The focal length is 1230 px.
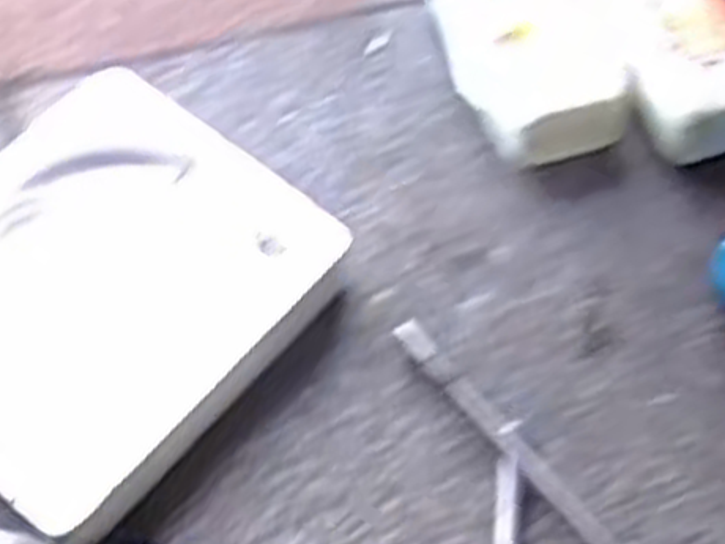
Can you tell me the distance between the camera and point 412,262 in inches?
29.70

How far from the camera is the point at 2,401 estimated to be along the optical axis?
2.209 ft

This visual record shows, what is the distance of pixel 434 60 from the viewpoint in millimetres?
819

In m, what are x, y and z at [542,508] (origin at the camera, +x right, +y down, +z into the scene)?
(0.095, 0.124, 0.654)

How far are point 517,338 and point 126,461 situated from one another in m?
0.232

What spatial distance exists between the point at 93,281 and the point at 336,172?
6.71 inches

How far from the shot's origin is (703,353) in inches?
28.06

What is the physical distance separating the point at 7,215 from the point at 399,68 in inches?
10.72

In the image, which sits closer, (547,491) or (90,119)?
(547,491)

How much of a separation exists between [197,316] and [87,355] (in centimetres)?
6.5

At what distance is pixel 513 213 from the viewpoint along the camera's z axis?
762mm

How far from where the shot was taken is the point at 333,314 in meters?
0.740

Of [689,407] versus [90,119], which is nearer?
[689,407]

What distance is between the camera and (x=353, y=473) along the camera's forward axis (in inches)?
26.73

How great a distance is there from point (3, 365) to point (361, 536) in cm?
22.0

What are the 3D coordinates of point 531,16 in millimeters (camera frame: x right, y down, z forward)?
(107, -162, 773)

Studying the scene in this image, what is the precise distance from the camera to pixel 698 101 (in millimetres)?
746

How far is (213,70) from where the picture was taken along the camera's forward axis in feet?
2.769

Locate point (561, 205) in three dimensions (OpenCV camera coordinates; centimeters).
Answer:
(12.3, -4.1, 76.2)

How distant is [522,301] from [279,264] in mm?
147
